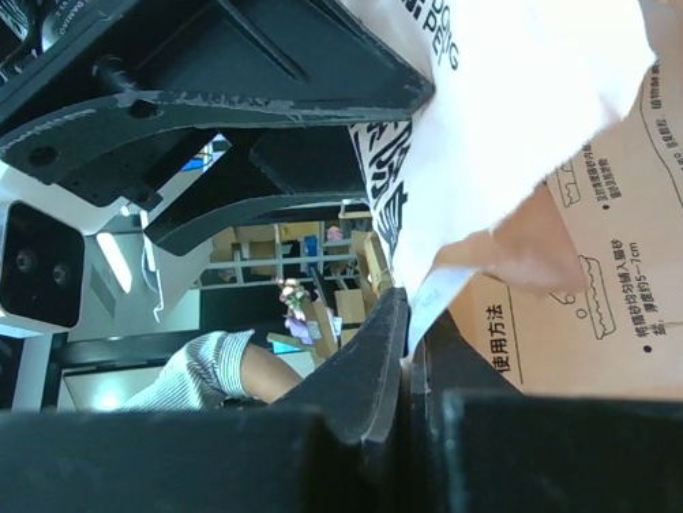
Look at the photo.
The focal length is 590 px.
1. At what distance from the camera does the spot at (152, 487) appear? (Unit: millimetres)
33 mm
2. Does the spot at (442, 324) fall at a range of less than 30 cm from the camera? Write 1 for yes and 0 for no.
1
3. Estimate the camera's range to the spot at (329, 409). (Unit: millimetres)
75 mm
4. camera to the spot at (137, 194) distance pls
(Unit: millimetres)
230 mm
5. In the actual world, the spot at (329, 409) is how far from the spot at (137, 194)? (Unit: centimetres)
17.7 cm
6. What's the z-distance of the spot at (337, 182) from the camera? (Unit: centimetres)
22.2 cm
